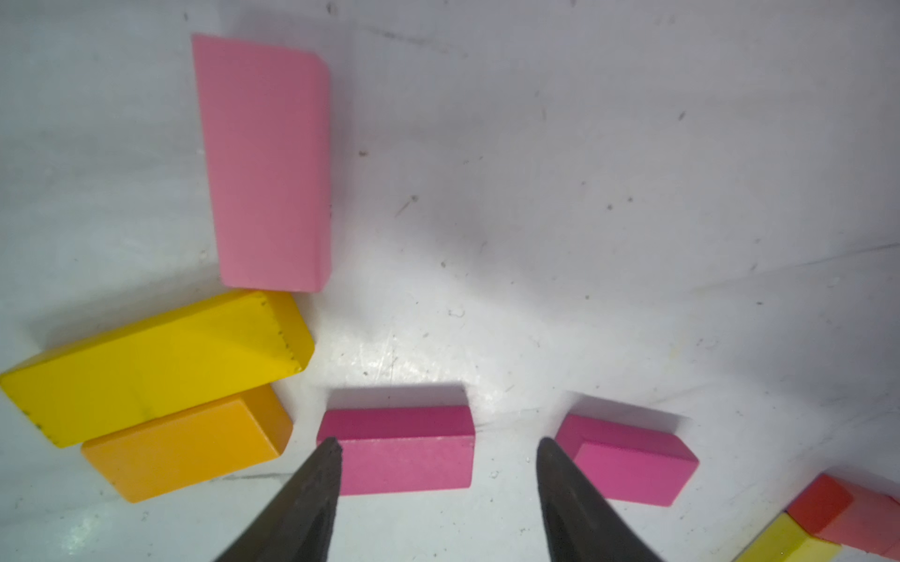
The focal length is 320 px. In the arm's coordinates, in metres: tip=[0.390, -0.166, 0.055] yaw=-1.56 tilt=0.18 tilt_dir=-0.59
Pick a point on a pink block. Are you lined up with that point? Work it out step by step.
Pink block: pixel (260, 85)
Where the gripper would land: (434, 380)
Gap right in the picture ≈ -0.042 m
Gap up in the picture ≈ 0.095 m
Picture right, in the arm's axes = (cos(yaw), sin(yaw)) = (cos(-1.56), sin(-1.56)) = (0.011, -1.000)
Picture up, in the arm's axes = (-sin(yaw), cos(yaw)) = (1.000, 0.011)
Move = gap right × picture right + gap up × picture up = -0.042 × (0.011, -1.000) + 0.095 × (1.000, 0.011) = (0.095, 0.043) m
Goal = tip + move = (0.390, -0.166) + (0.095, 0.043) = (0.485, -0.123) m
Length of the move = √(0.095² + 0.043²) = 0.104 m
Lined up (within 0.02 m)? 0.104 ≥ 0.02, so no
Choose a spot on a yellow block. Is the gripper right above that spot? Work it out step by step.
Yellow block: pixel (232, 342)
Where the gripper would land: (434, 380)
Gap right in the picture ≈ -0.066 m
Gap up in the picture ≈ 0.028 m
Picture right, in the arm's axes = (cos(yaw), sin(yaw)) = (cos(-1.56), sin(-1.56)) = (0.011, -1.000)
Picture up, in the arm's axes = (-sin(yaw), cos(yaw)) = (1.000, 0.011)
Move = gap right × picture right + gap up × picture up = -0.066 × (0.011, -1.000) + 0.028 × (1.000, 0.011) = (0.027, 0.066) m
Goal = tip + move = (0.390, -0.166) + (0.027, 0.066) = (0.417, -0.100) m
Length of the move = √(0.027² + 0.066²) = 0.071 m
Lined up (within 0.02 m)? 0.071 ≥ 0.02, so no
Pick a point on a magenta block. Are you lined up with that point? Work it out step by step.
Magenta block: pixel (639, 465)
Where the gripper would land: (434, 380)
Gap right in the picture ≈ 0.086 m
Gap up in the picture ≈ -0.036 m
Picture right, in the arm's axes = (cos(yaw), sin(yaw)) = (cos(-1.56), sin(-1.56)) = (0.011, -1.000)
Picture up, in the arm's axes = (-sin(yaw), cos(yaw)) = (1.000, 0.011)
Move = gap right × picture right + gap up × picture up = 0.086 × (0.011, -1.000) + (-0.036) × (1.000, 0.011) = (-0.035, -0.086) m
Goal = tip + move = (0.390, -0.166) + (-0.035, -0.086) = (0.355, -0.252) m
Length of the move = √((-0.035)² + (-0.086)²) = 0.093 m
Lined up (within 0.02 m)? 0.093 ≥ 0.02, so no
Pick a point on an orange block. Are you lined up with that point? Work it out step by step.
Orange block: pixel (164, 455)
Where the gripper would land: (434, 380)
Gap right in the picture ≈ -0.098 m
Gap up in the picture ≈ -0.014 m
Picture right, in the arm's axes = (cos(yaw), sin(yaw)) = (cos(-1.56), sin(-1.56)) = (0.011, -1.000)
Picture up, in the arm's axes = (-sin(yaw), cos(yaw)) = (1.000, 0.011)
Move = gap right × picture right + gap up × picture up = -0.098 × (0.011, -1.000) + (-0.014) × (1.000, 0.011) = (-0.015, 0.098) m
Goal = tip + move = (0.390, -0.166) + (-0.015, 0.098) = (0.375, -0.068) m
Length of the move = √((-0.015)² + 0.098²) = 0.099 m
Lined up (within 0.02 m)? 0.099 ≥ 0.02, so no
